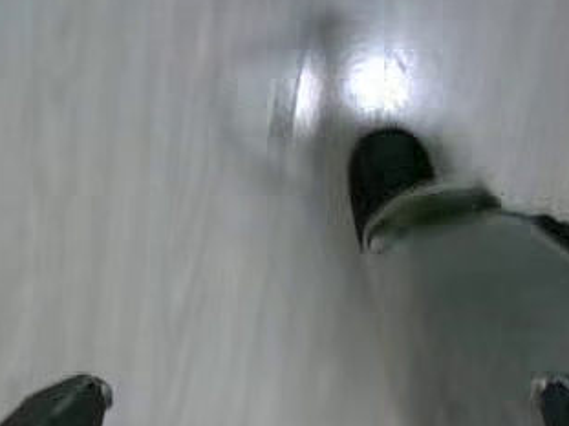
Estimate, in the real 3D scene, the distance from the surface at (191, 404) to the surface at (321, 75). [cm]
approx. 31.1 cm

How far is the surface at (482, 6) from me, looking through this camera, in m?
approx. 0.588 m

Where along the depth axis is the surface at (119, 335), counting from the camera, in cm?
approx. 66.1 cm

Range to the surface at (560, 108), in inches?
approx. 23.5 in

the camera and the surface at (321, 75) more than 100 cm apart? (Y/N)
N

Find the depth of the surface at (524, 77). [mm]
approx. 594 mm

